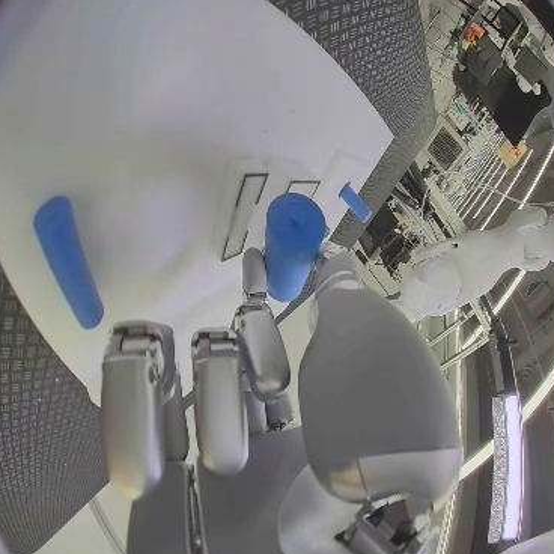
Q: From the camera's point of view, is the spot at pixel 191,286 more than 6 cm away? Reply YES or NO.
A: YES
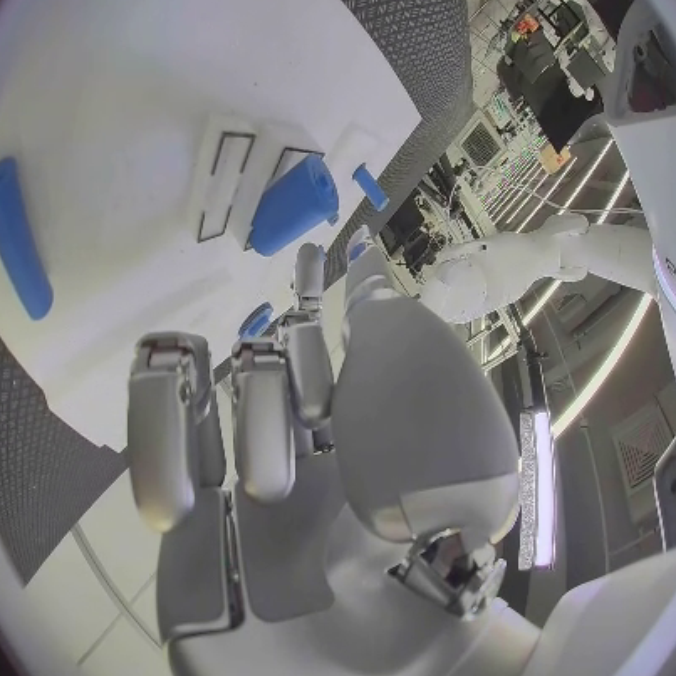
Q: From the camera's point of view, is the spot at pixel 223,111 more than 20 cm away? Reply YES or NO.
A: NO
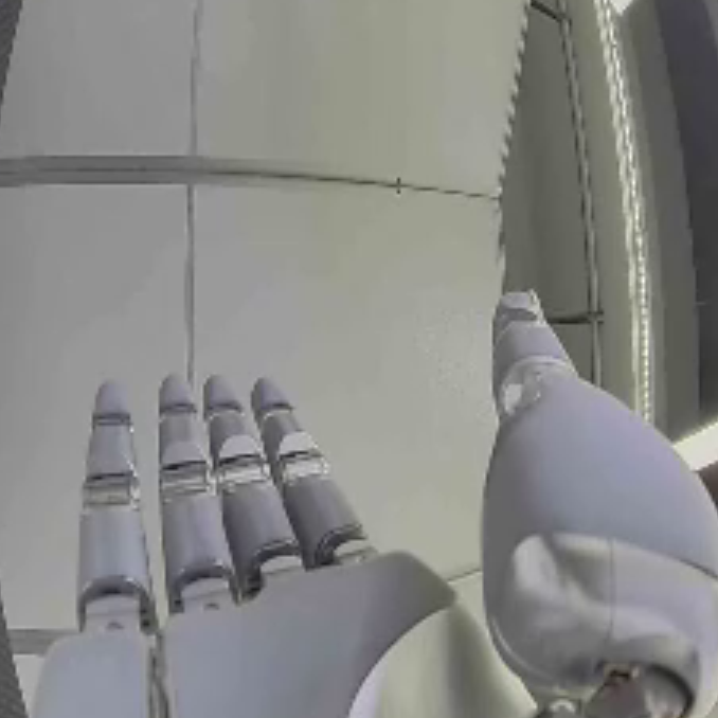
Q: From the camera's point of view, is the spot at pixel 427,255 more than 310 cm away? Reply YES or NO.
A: NO
